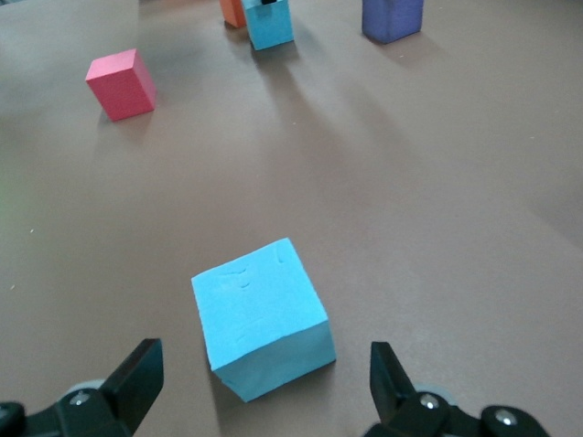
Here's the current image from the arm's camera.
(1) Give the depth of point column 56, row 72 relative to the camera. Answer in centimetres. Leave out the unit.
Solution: 60
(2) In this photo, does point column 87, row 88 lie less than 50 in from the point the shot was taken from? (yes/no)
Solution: Yes
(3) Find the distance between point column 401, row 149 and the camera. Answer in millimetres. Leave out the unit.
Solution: 329
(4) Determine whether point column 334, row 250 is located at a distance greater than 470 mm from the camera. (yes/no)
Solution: No
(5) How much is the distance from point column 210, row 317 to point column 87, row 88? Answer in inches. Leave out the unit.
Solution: 20
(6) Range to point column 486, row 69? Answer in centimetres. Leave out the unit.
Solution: 39
